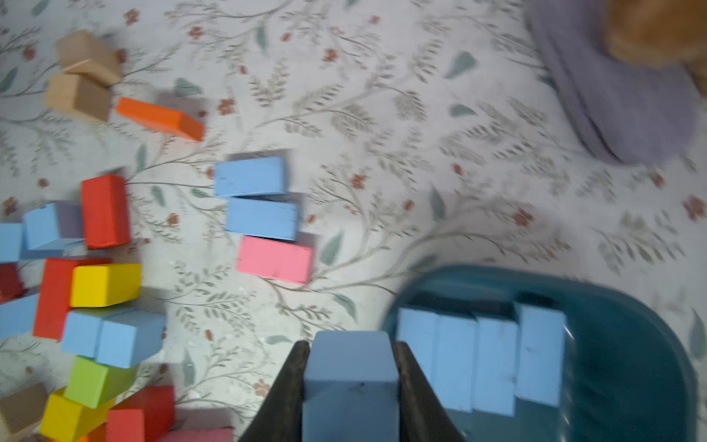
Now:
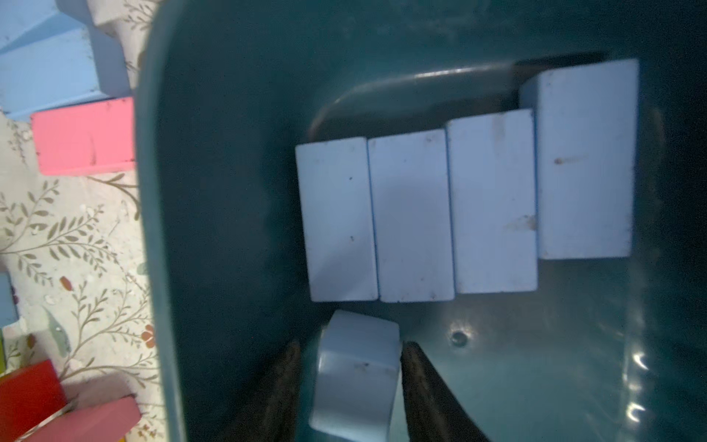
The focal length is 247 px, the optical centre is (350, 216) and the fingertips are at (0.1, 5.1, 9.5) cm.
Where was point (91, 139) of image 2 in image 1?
[277, 262]
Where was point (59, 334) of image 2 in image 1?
[188, 369]
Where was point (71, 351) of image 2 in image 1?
[193, 384]
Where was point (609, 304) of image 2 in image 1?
[549, 430]
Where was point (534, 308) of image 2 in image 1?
[512, 424]
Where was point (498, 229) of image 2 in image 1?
[496, 378]
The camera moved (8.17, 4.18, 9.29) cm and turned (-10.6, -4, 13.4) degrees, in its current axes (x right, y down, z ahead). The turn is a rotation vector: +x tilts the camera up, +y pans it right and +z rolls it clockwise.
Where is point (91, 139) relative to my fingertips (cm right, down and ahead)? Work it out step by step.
Match in image 1: (277, 262)
Lens distortion: small
With the camera's turn undone = (277, 262) rotated by (10.6, 4, -13.4) degrees = (304, 229)
Disparity in x = 304 - 91 = 213 px
Pixels from centre = 304 - 350 = -46 px
Depth = (focal length × move right - pixels from centre × move ahead) / disparity = (247 × 8.17 - (-46) × 9.29) / 213 = (2017.99 - (-427.34)) / 213 = 2445.33 / 213 = 11.5 cm
Right of the camera ≈ -12.1 cm
Down from the camera ≈ -3.3 cm
Offset = (right, down, depth) - fingertips = (-12.1, -3.3, 11.5) - (0.1, 5.1, 9.5) = (-12.2, -8.4, 2.0) cm
Between the fingers? no
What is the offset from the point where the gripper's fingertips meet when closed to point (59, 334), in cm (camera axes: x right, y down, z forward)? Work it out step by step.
Match in image 1: (188, 369)
Lens distortion: small
With the camera's turn undone = (188, 369) rotated by (10.6, 4, -13.4) degrees = (255, 334)
Disparity in x = 255 - 59 = 196 px
Pixels from centre = 255 - 350 = -95 px
Depth = (focal length × move right - pixels from centre × move ahead) / disparity = (247 × 8.17 - (-95) × 9.29) / 196 = (2017.99 - (-882.55)) / 196 = 2900.54 / 196 = 14.8 cm
Right of the camera ≈ -17.5 cm
Down from the camera ≈ 6.6 cm
Offset = (right, down, depth) - fingertips = (-17.5, 6.6, 14.8) - (0.1, 5.1, 9.5) = (-17.6, 1.5, 5.3) cm
Between the fingers? no
